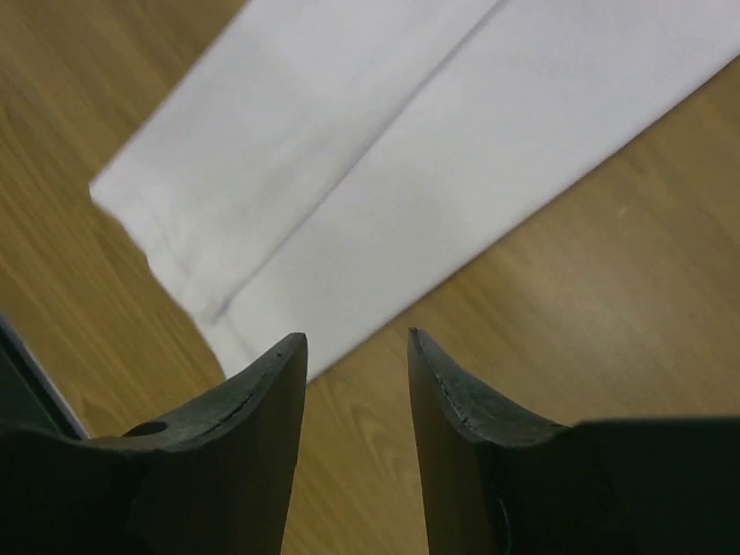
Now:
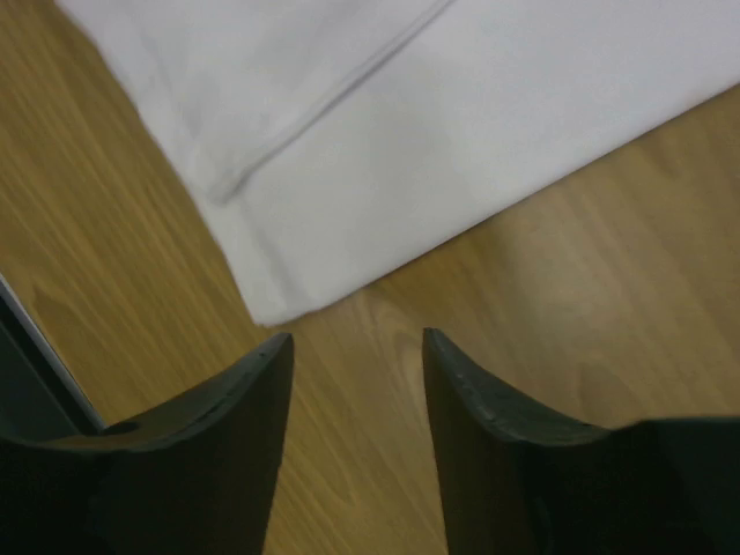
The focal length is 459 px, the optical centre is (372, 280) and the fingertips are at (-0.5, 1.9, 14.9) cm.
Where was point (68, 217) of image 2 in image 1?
[106, 344]
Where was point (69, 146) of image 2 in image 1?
[105, 292]
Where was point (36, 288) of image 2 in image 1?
[85, 400]
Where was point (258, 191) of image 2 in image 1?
[238, 309]
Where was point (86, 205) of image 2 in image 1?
[118, 333]
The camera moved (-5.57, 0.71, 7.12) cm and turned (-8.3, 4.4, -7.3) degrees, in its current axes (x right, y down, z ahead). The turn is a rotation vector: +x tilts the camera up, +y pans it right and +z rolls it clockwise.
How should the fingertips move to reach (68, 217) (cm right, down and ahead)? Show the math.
Same point in image 1: (106, 344)
Lens distortion: small
With the camera's turn undone = (106, 344) rotated by (8.3, -4.4, 7.3) degrees = (56, 241)
Disparity in y = 241 − 217 = 24 px
Pixels from centre = 241 − 280 = -39 px
Depth = (focal length × move down − pixels from centre × move ahead) ÷ disparity = (459 × 0.71 − (-39) × 7.12) ÷ 24 = (325.89 − (-277.68)) ÷ 24 = 603.57 ÷ 24 = 25.1 cm
Right of the camera ≈ -16.8 cm
Down from the camera ≈ -3.5 cm
Offset = (right, down, depth) − fingertips = (-16.8, -3.5, 25.1) − (-0.5, 1.9, 14.9) = (-16.3, -5.4, 10.2) cm
Between the fingers? no
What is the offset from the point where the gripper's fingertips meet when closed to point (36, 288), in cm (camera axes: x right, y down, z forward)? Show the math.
Same point in image 1: (85, 400)
Lens distortion: small
With the camera's turn undone = (85, 400) rotated by (8.3, -4.4, 7.3) degrees = (31, 295)
Disparity in y = 295 − 288 = 7 px, too small to triangulate
Depth by eye ≈ 26.2 cm
Right of the camera ≈ -19.5 cm
Down from the camera ≈ 0.4 cm
Offset = (right, down, depth) − fingertips = (-19.5, 0.4, 26.2) − (-0.5, 1.9, 14.9) = (-19.0, -1.5, 11.3) cm
Between the fingers? no
